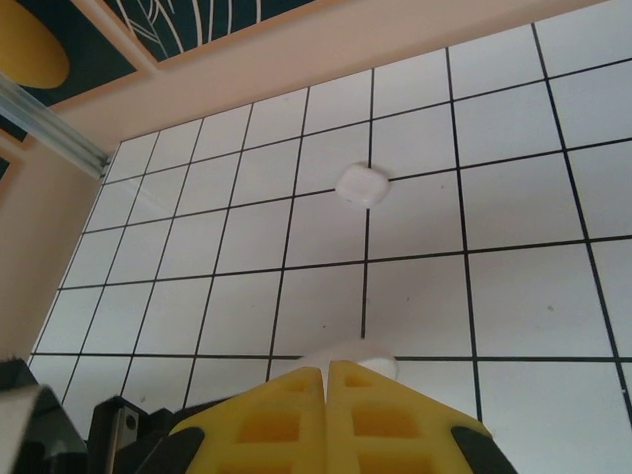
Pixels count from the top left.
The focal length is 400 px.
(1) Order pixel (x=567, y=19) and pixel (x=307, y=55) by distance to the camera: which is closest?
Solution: pixel (x=567, y=19)
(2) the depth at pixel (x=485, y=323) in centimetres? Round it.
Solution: 34
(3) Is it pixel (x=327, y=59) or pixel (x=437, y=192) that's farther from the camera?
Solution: pixel (x=327, y=59)
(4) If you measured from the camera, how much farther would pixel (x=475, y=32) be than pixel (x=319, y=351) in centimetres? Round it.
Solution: 11
